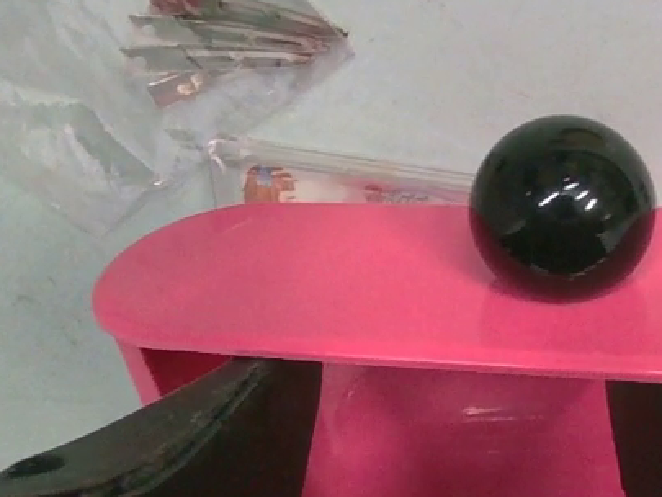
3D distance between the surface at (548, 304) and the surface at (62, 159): 19.6 cm
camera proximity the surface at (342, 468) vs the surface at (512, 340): the surface at (512, 340)
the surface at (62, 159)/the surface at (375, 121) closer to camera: the surface at (375, 121)
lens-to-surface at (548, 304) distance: 11.1 cm
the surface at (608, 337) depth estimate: 10.0 cm
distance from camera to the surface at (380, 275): 12.6 cm
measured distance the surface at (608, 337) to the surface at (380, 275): 4.3 cm
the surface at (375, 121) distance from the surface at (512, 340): 12.1 cm
